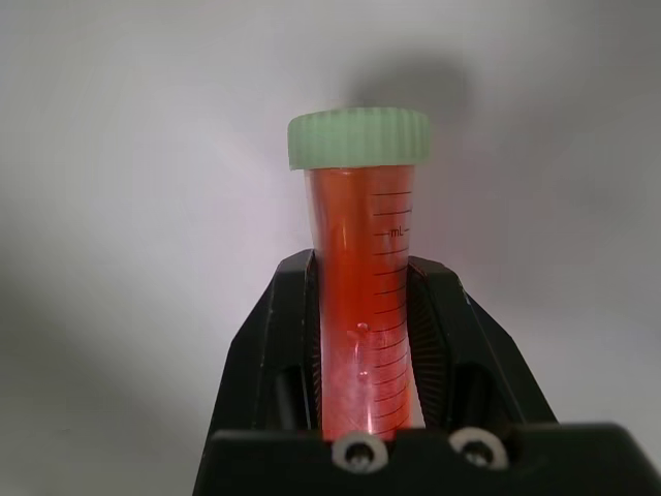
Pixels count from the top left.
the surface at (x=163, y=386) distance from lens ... 146 mm
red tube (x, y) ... (x=364, y=279)
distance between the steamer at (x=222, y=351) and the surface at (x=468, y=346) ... not found
